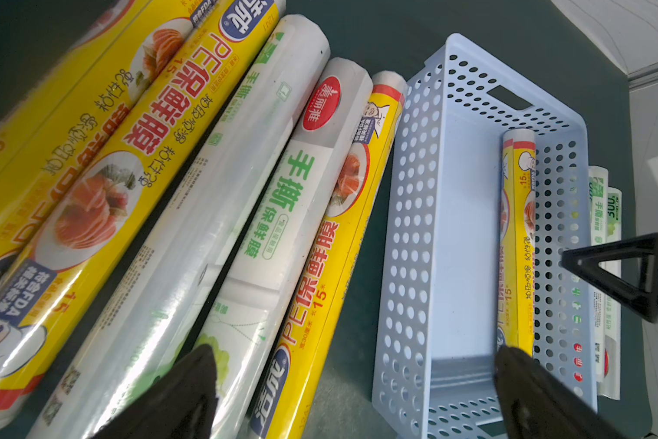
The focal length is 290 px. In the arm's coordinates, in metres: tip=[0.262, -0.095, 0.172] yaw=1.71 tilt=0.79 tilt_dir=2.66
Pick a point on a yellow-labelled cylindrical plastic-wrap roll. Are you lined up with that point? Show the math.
Yellow-labelled cylindrical plastic-wrap roll: at (24, 314)
Spot straight below the gripper: (269, 302)
Error right in the picture ≈ -0.118 m
Error up in the picture ≈ 0.004 m
Picture right, in the arm's axes = (cos(yaw), sin(yaw)) = (cos(1.71), sin(1.71)) = (-0.139, 0.990)
Picture up, in the arm's axes = (-sin(yaw), cos(yaw)) = (-0.990, -0.139)
Move = error right × picture right + error up × picture up = -0.118 × (-0.139, 0.990) + 0.004 × (-0.990, -0.139) = (0.012, -0.117) m
Target = tip + move = (0.262, -0.095) + (0.012, -0.117) = (0.274, -0.212) m
Distance to move = √(0.012² + (-0.117)²) = 0.118 m
Lined up (within 0.02 m)? 0.118 ≥ 0.02, so no
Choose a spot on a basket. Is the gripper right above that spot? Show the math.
Basket: at (452, 314)
Spot straight below the gripper: (269, 302)
Error right in the picture ≈ 0.219 m
Error up in the picture ≈ -0.039 m
Picture right, in the arm's axes = (cos(yaw), sin(yaw)) = (cos(1.71), sin(1.71)) = (-0.139, 0.990)
Picture up, in the arm's axes = (-sin(yaw), cos(yaw)) = (-0.990, -0.139)
Move = error right × picture right + error up × picture up = 0.219 × (-0.139, 0.990) + (-0.039) × (-0.990, -0.139) = (0.008, 0.222) m
Target = tip + move = (0.262, -0.095) + (0.008, 0.222) = (0.270, 0.127) m
Distance to move = √(0.008² + 0.222²) = 0.222 m
Lined up (within 0.02 m)? 0.222 ≥ 0.02, so no
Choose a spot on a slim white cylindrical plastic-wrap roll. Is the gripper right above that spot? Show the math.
Slim white cylindrical plastic-wrap roll: at (134, 341)
Spot straight below the gripper: (269, 302)
Error right in the picture ≈ -0.072 m
Error up in the picture ≈ -0.013 m
Picture right, in the arm's axes = (cos(yaw), sin(yaw)) = (cos(1.71), sin(1.71)) = (-0.139, 0.990)
Picture up, in the arm's axes = (-sin(yaw), cos(yaw)) = (-0.990, -0.139)
Move = error right × picture right + error up × picture up = -0.072 × (-0.139, 0.990) + (-0.013) × (-0.990, -0.139) = (0.023, -0.069) m
Target = tip + move = (0.262, -0.095) + (0.023, -0.069) = (0.285, -0.164) m
Distance to move = √(0.023² + (-0.069)²) = 0.073 m
Lined up (within 0.02 m)? 0.073 ≥ 0.02, so no
